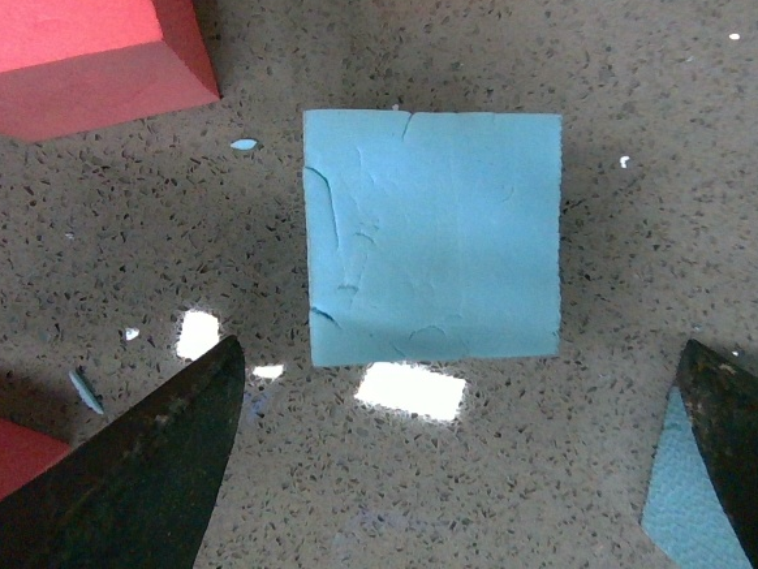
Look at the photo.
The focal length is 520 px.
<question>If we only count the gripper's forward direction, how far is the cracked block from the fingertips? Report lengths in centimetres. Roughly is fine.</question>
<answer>3 cm</answer>
